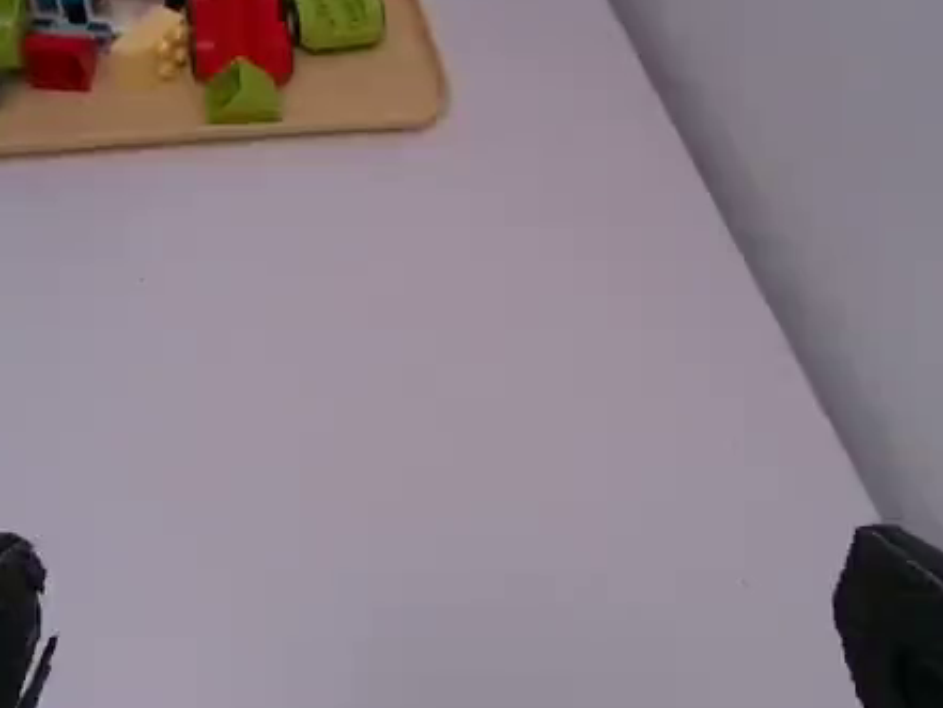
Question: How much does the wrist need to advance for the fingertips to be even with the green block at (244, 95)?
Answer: 411 millimeters ahead.

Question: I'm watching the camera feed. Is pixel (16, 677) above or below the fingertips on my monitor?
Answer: In the image, pixel (16, 677) is below the fingertips.

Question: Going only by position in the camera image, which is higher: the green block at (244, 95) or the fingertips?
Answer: The green block at (244, 95) is higher in the camera image.

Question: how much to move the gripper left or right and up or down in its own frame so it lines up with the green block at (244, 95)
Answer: Move 115 millimeters left and 48 millimeters down.

